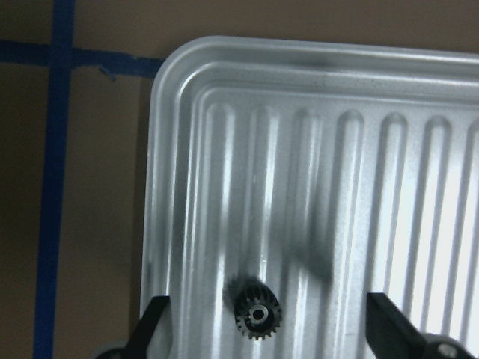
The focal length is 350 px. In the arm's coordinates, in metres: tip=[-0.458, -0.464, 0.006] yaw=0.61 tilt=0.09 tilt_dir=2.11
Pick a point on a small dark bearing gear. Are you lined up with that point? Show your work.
Small dark bearing gear: pixel (256, 315)
Going straight down, the gripper lands at: (266, 304)
Gap right in the picture ~ -0.005 m
Gap up in the picture ~ -0.005 m
Picture right, in the arm's axes = (cos(yaw), sin(yaw)) = (cos(0.61), sin(0.61)) = (0.820, 0.573)
Picture up, in the arm's axes = (-sin(yaw), cos(yaw)) = (-0.573, 0.820)
Move = gap right * picture right + gap up * picture up = -0.005 * (0.820, 0.573) + (-0.005) * (-0.573, 0.820) = (-0.001, -0.007) m
New position = tip + move = (-0.458, -0.464) + (-0.001, -0.007) = (-0.459, -0.471) m
Distance to move = sqrt((-0.001)**2 + (-0.007)**2) = 0.007 m
Lined up (within 0.02 m)? 0.007 < 0.02, so yes
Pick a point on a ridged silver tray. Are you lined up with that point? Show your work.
Ridged silver tray: pixel (225, 75)
Going straight down, the gripper lands at: (266, 304)
Gap right in the picture ~ -0.017 m
Gap up in the picture ~ 0.106 m
Picture right, in the arm's axes = (cos(yaw), sin(yaw)) = (cos(0.61), sin(0.61)) = (0.820, 0.573)
Picture up, in the arm's axes = (-sin(yaw), cos(yaw)) = (-0.573, 0.820)
Move = gap right * picture right + gap up * picture up = -0.017 * (0.820, 0.573) + 0.106 * (-0.573, 0.820) = (-0.075, 0.077) m
New position = tip + move = (-0.458, -0.464) + (-0.075, 0.077) = (-0.533, -0.387) m
Distance to move = sqrt((-0.075)**2 + 0.077**2) = 0.107 m
Lined up (within 0.02 m)? 0.107 >= 0.02, so no
